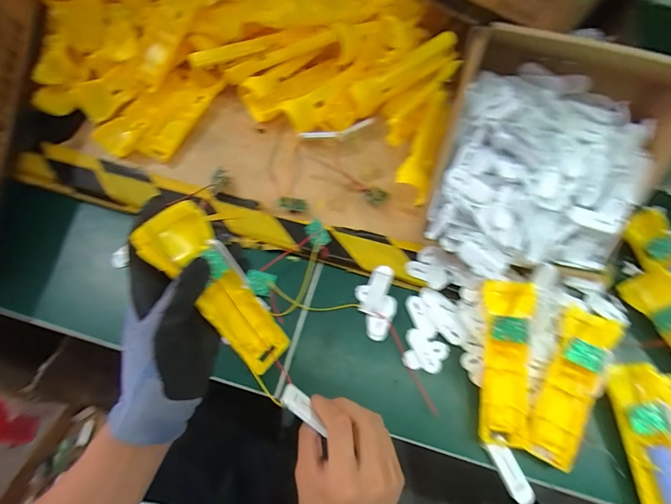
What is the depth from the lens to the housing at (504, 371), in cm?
36.7
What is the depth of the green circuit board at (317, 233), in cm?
42.4
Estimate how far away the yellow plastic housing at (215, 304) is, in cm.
30.3
